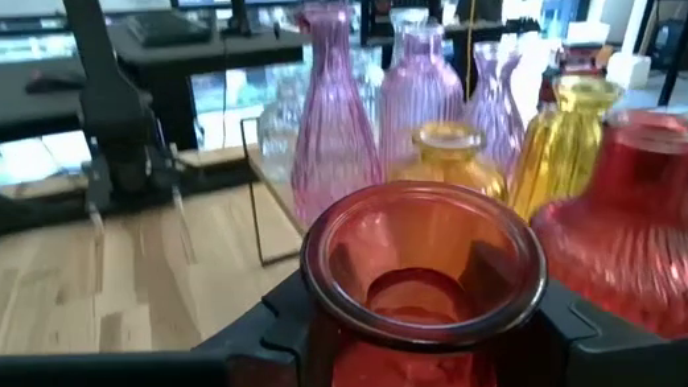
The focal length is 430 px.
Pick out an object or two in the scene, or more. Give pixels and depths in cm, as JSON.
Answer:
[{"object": "red vase", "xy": [419, 299], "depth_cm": 9.5}, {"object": "pink vases", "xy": [334, 111], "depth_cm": 28.9}]

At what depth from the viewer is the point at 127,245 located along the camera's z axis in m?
0.56

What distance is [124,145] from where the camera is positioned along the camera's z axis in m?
0.60

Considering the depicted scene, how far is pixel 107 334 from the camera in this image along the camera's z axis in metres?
0.42

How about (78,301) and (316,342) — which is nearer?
(316,342)

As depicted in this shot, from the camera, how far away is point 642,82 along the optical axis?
10.859 feet

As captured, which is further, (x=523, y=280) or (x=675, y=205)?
(x=675, y=205)

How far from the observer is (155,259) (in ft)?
1.74

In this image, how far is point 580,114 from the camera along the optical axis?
21.9cm

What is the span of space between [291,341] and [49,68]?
1.35 meters

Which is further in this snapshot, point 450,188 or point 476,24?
point 476,24

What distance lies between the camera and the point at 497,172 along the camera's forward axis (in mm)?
207

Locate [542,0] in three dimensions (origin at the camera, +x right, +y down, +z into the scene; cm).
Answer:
(198.3, -193.1, 414.7)

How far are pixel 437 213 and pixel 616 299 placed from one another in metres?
0.07

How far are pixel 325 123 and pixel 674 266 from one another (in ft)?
0.70

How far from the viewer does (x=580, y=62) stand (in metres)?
3.33

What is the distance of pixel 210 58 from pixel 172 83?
0.10 m

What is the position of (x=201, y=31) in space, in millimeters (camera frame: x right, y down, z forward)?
(-348, -399, 1066)
